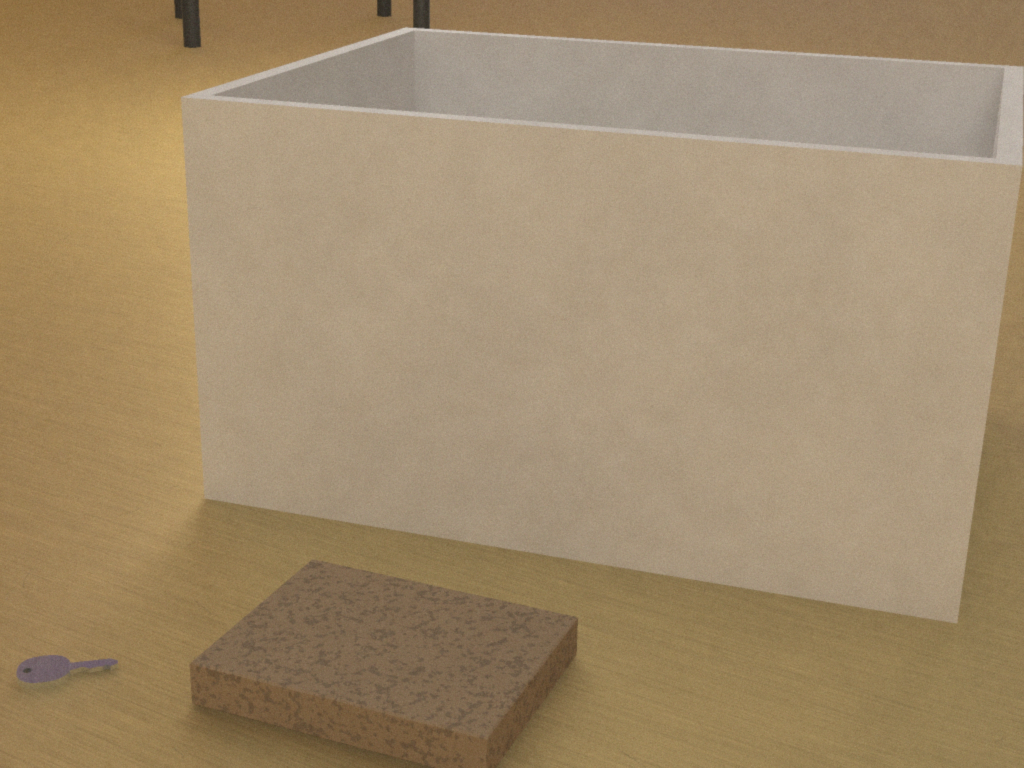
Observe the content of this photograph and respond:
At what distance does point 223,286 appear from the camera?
0.769 m

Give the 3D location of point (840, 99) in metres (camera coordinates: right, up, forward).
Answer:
(0.204, 0.177, 0.924)

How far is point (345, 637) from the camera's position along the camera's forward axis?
641 mm

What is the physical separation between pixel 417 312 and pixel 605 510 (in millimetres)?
136

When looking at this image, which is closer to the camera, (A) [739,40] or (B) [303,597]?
(B) [303,597]

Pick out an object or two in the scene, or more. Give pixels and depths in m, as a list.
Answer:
- key (56, 670): 0.644 m

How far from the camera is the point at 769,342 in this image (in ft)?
2.255

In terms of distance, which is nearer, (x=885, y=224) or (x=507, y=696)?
(x=507, y=696)

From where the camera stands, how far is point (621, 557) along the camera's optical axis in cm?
74.9

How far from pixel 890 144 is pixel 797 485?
1.016 feet

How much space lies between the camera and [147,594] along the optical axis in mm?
715

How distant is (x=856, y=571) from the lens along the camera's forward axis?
71.2 cm

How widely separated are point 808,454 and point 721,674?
0.375 ft

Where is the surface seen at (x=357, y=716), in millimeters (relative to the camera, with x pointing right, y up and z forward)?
(-62, -133, 594)

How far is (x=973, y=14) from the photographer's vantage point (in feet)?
10.107

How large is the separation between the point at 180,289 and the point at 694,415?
0.591m

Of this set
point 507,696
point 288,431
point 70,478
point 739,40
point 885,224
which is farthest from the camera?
point 739,40

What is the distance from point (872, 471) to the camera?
0.693 meters
